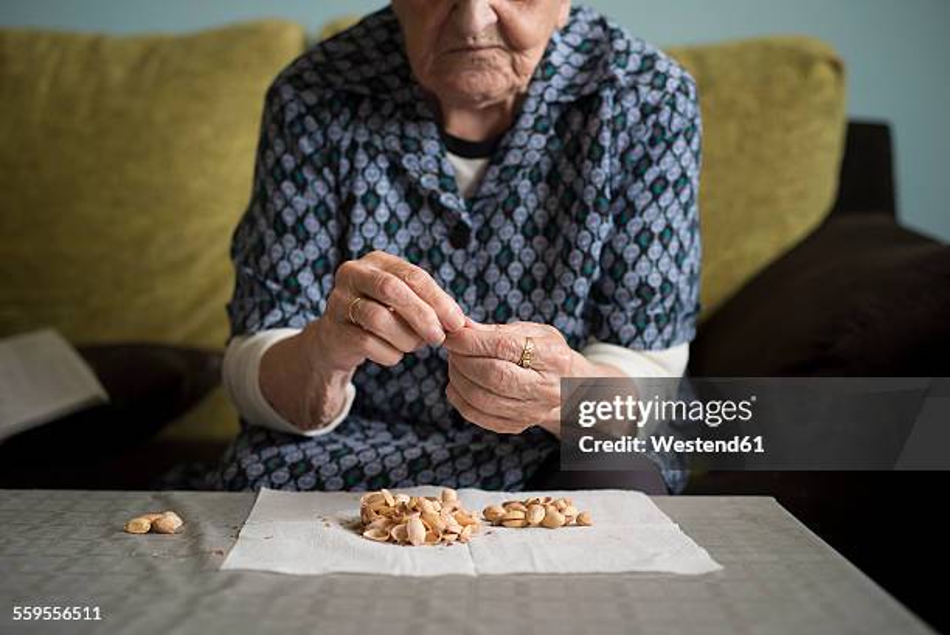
What is the depth value of the white paper on table at 488,553? Reply in plain English. Answer: About 1.13m.
From where this photo was taken, how far away is the yellow cushion at 762,152? Reply in plain English. Answer: It's roughly 1.87m from the lens.
depth from camera for the spot at pixel 618,137
Reply in plain English. Answer: The depth is 1.42m.
Determine the distance from the yellow cushion at 762,152 to the white paper on table at 488,553. Reply in plain English. Answer: Around 0.86m.
The spot at pixel 929,41 or the spot at pixel 879,286, which one's closer? Reply in plain English. Answer: Looks like the spot at pixel 879,286.
Along the viewing direction, how far away is the spot at pixel 731,308? Reply in plain English. Answer: The camera is 1.83m from the spot at pixel 731,308.
